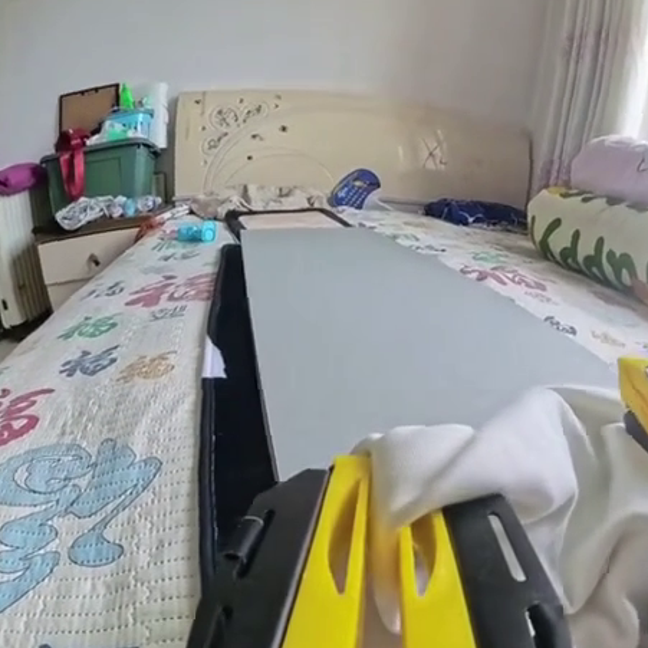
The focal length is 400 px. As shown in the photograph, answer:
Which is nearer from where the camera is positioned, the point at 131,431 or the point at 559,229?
the point at 131,431

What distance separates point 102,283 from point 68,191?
1.950 metres

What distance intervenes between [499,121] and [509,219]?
1087 millimetres

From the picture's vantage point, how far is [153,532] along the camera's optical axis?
0.375 m

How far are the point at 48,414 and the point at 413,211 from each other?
3.381 m

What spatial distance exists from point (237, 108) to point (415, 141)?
5.045ft

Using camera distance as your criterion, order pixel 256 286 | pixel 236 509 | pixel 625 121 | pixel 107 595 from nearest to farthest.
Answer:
1. pixel 107 595
2. pixel 236 509
3. pixel 256 286
4. pixel 625 121

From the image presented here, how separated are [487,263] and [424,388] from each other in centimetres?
124.8

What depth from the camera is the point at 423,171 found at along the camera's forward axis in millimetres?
3603

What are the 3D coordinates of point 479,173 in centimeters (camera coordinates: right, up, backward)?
(139.6, 151.0, -366.8)

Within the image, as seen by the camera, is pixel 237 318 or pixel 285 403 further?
pixel 237 318

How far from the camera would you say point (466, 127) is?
3546 millimetres

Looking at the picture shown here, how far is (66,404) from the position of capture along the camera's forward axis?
0.625m

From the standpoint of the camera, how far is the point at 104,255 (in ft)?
8.574

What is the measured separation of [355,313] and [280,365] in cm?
29.8

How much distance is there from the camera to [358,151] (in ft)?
11.473

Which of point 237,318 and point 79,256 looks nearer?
point 237,318

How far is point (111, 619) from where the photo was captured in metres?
0.274

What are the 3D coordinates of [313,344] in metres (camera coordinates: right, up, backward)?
(-0.019, -0.037, -0.769)

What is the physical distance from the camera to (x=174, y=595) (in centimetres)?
30.3

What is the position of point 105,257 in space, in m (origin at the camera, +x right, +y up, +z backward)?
(-1.468, 0.520, -2.618)

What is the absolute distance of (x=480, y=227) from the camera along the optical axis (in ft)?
10.025

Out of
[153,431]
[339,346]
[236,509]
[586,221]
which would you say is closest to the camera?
[236,509]
